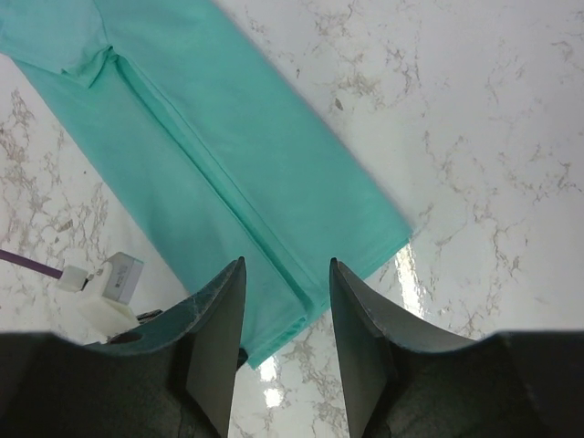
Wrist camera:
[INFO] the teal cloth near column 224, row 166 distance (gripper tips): 9.9 in
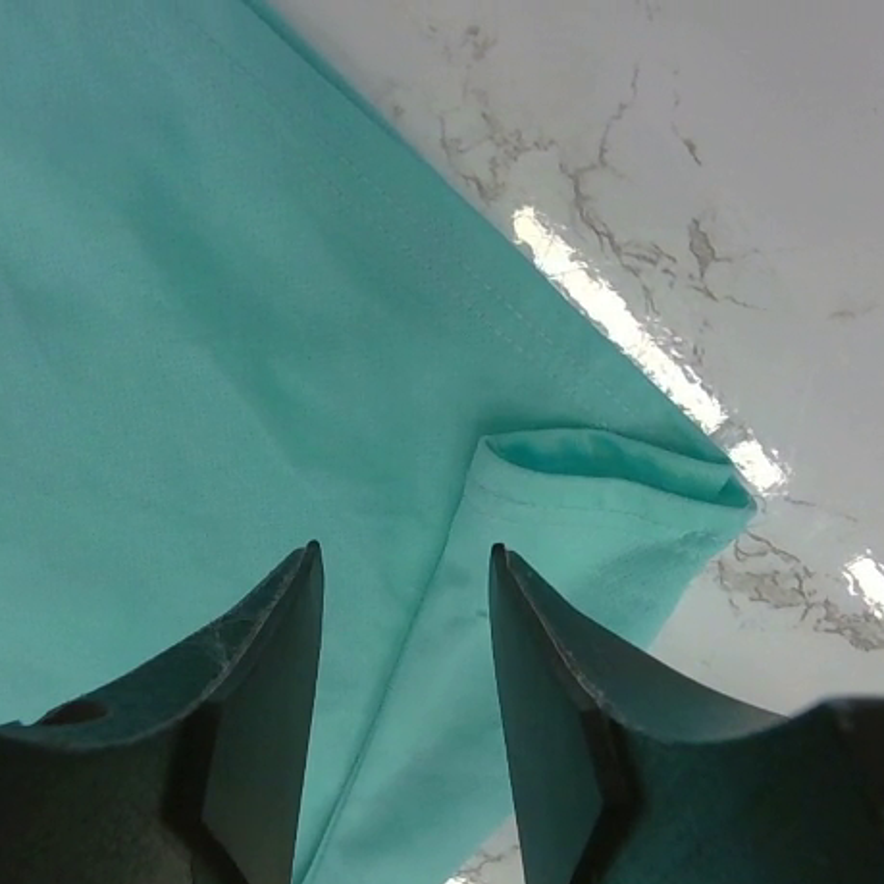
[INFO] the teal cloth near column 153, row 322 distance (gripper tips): 3.7 in
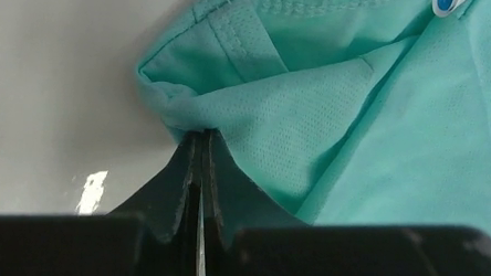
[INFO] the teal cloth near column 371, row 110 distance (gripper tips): 2.6 in
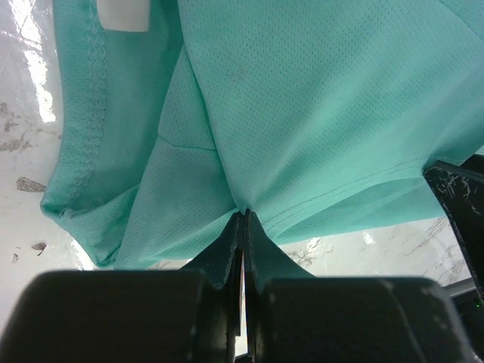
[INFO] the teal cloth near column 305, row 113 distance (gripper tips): 2.3 in
